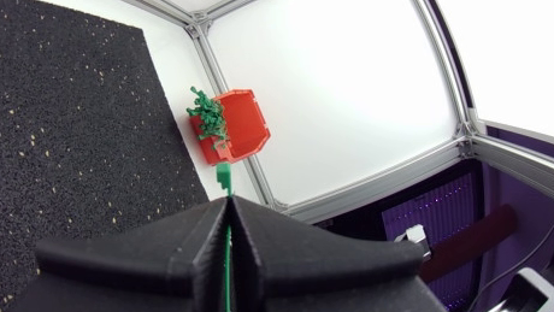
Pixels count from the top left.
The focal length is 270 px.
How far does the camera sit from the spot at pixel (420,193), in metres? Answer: 2.523
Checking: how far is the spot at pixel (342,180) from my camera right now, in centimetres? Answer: 90.1
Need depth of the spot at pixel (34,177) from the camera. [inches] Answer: 7.0
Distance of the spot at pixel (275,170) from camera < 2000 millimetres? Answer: yes
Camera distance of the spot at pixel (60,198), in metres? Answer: 0.205
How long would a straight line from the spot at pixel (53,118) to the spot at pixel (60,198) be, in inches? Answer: 3.5
